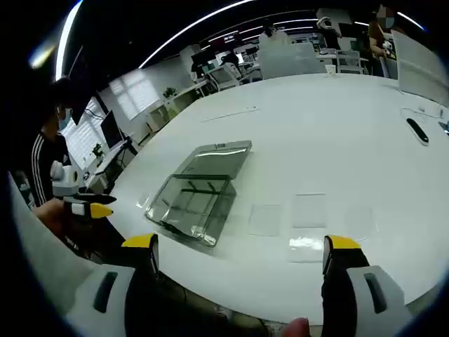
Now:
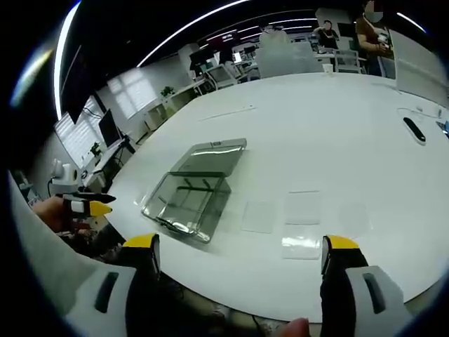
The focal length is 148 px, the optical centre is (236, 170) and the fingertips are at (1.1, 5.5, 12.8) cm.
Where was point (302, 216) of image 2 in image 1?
[308, 219]
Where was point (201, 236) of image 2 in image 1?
[207, 239]
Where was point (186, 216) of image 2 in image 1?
[190, 219]
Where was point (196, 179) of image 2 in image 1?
[200, 182]
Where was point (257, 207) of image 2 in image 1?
[263, 210]
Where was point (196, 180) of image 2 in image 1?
[201, 183]
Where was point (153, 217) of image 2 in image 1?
[156, 220]
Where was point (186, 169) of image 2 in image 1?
[190, 172]
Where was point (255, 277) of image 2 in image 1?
[260, 281]
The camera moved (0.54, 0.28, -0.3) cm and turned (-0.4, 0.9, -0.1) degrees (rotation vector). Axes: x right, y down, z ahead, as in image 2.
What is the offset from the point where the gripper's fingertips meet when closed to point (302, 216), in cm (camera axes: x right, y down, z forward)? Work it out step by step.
Match in image 1: (308, 219)
Lens distortion: too large to triangulate
Depth by eye ≈ 19.2 cm
Right of the camera ≈ 9.5 cm
Down from the camera ≈ 6.6 cm
From the fingertips = (right, down, depth) - fingertips = (9.5, 6.6, 19.2) - (1.1, 5.5, 12.8) = (8.4, 1.1, 6.4) cm
Between the fingers? no
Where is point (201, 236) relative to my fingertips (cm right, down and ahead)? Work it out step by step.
Match in image 1: (207, 239)
Lens distortion: small
Without the rotation = (207, 239) rotated by (0.4, -0.9, 0.1) degrees = (205, 238)
Parallax in x = 205 - 201 = 4 px, too small to triangulate
Depth by eye ≈ 19.3 cm
Right of the camera ≈ -4.9 cm
Down from the camera ≈ 9.4 cm
From the fingertips = (right, down, depth) - fingertips = (-4.9, 9.4, 19.3) - (1.1, 5.5, 12.8) = (-6.0, 3.9, 6.5) cm
Between the fingers? no
